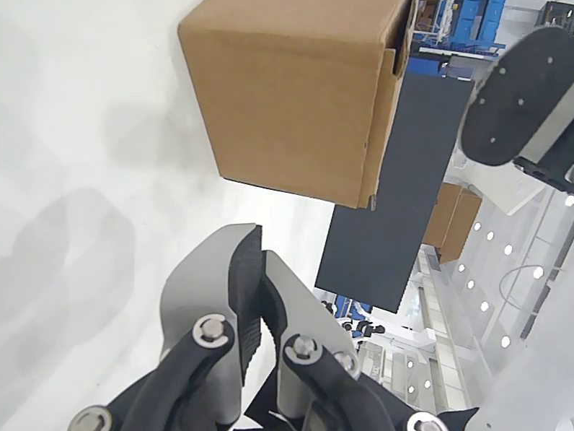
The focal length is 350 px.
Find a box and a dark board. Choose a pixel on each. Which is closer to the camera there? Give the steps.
Box: pixel (295, 53), depth ≈ 12.1 cm
Dark board: pixel (369, 253), depth ≈ 115.2 cm
Depths: 12.1 < 115.2
Closer: box
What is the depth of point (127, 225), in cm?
14.2
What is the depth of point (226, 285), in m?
0.09
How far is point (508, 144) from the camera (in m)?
0.16
